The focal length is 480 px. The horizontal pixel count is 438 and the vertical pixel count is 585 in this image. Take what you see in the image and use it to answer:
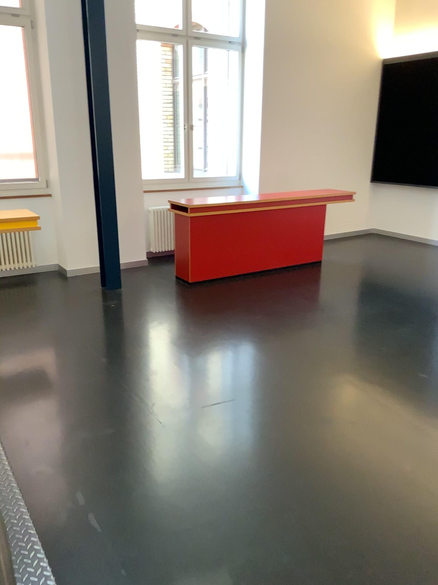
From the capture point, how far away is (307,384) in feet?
10.6

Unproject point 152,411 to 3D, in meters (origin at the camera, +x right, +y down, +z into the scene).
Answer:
(-0.39, 0.74, 2.88)

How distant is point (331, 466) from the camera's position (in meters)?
2.42

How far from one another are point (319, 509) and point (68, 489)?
1.14 m

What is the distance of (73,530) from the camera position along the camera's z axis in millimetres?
1995

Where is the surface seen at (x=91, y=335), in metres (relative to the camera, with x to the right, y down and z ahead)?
(-1.03, 0.41, 3.95)

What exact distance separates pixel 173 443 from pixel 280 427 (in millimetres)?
612

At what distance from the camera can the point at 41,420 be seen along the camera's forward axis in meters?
2.76

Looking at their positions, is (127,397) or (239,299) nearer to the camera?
(127,397)

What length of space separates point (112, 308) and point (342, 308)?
2183 millimetres

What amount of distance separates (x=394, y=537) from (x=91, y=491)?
52.3 inches

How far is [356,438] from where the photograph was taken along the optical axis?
104 inches

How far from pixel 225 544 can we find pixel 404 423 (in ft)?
4.44

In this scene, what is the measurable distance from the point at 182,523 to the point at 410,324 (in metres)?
2.96

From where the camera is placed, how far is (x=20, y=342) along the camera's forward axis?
3820mm

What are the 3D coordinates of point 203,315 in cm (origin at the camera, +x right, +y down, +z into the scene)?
(-14, 27, 445)

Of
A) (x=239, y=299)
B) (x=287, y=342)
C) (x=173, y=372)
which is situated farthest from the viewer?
(x=239, y=299)

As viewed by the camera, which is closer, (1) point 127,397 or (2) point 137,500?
(2) point 137,500

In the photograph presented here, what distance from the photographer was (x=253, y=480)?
2316 millimetres

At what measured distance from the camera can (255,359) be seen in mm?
3594

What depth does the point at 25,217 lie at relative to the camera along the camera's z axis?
4.30m

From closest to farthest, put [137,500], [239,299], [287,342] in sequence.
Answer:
[137,500] < [287,342] < [239,299]
